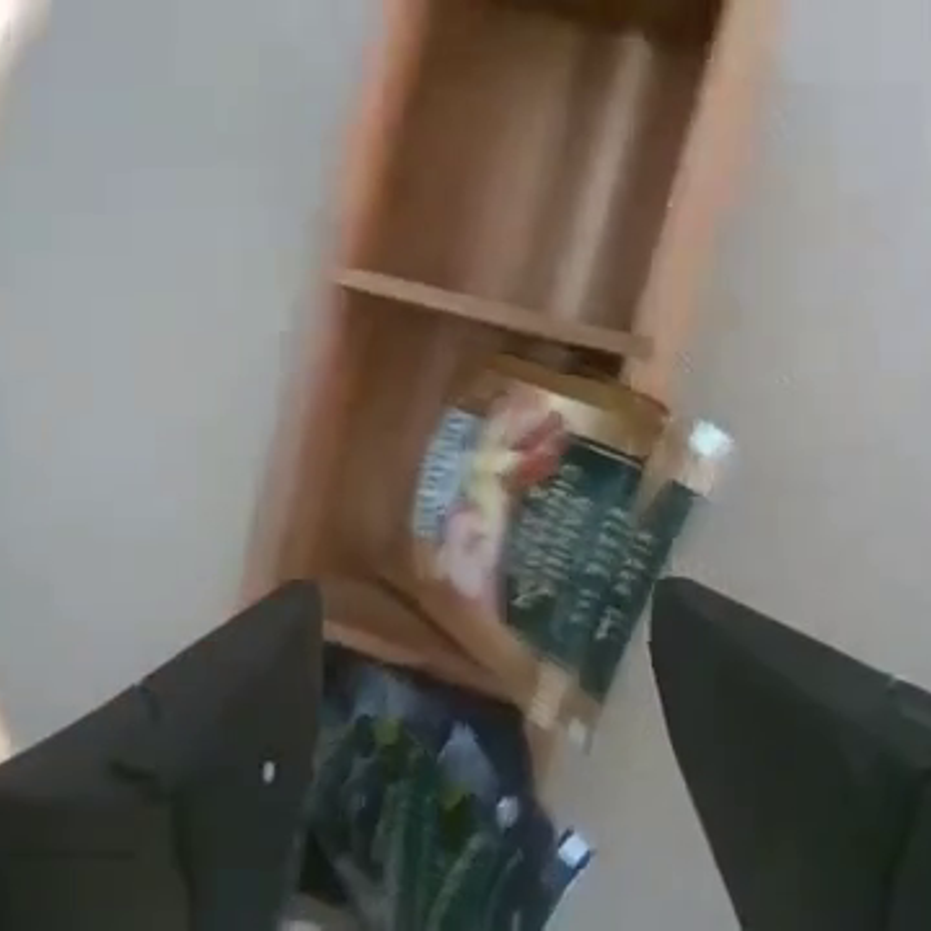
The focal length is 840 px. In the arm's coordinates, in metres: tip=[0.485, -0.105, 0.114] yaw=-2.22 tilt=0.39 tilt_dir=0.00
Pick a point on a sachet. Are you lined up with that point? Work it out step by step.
Sachet: at (552, 528)
Where the gripper would land: (538, 553)
Gap right in the picture ≈ 0.003 m
Gap up in the picture ≈ 0.005 m
Picture right, in the arm's axes = (cos(yaw), sin(yaw)) = (cos(-2.22), sin(-2.22)) = (-0.605, -0.797)
Picture up, in the arm's axes = (-sin(yaw), cos(yaw)) = (0.797, -0.605)
Move = gap right × picture right + gap up × picture up = 0.003 × (-0.605, -0.797) + 0.005 × (0.797, -0.605) = (0.002, -0.005) m
New position = tip + move = (0.485, -0.105) + (0.002, -0.005) = (0.487, -0.110) m
Length of the move = √(0.002² + (-0.005)²) = 0.005 m
Lined up (within 0.02 m)? 0.005 < 0.02, so yes
